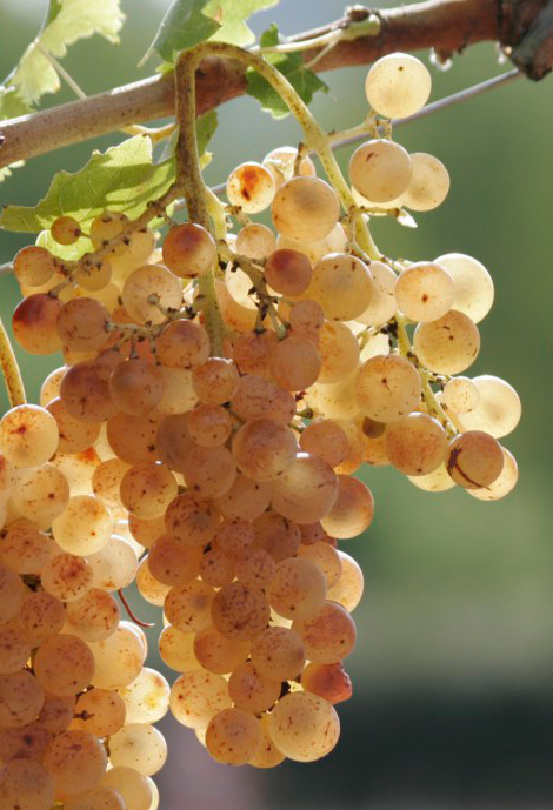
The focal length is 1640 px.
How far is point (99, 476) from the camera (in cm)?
34.4
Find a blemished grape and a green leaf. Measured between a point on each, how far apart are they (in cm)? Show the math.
Blemished grape: pixel (304, 727), depth ≈ 33.1 cm
Green leaf: pixel (287, 71), depth ≈ 40.3 cm
Gap in the image plane ≈ 14.7 cm
Depth gap = 40.3 − 33.1 = 7.2 cm
Distance = √(gap in the image plane² + depth gap²) = √(14.7² + 7.2²) = 16.4 cm
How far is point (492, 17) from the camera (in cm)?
42.1
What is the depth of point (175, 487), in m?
0.33
